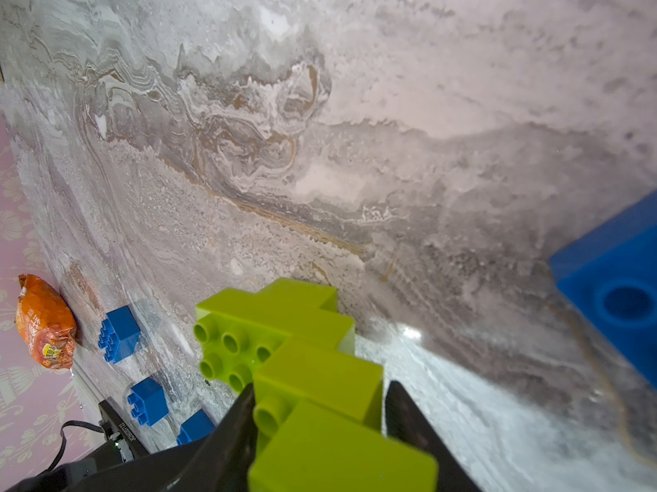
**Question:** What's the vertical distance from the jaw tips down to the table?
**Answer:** about 0.036 metres

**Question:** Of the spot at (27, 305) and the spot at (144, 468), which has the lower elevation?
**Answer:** the spot at (27, 305)

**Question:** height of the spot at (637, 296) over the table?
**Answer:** about 0.019 metres

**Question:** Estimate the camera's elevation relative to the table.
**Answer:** about 0.099 metres

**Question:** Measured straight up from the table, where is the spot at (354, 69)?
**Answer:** about 0.000 metres

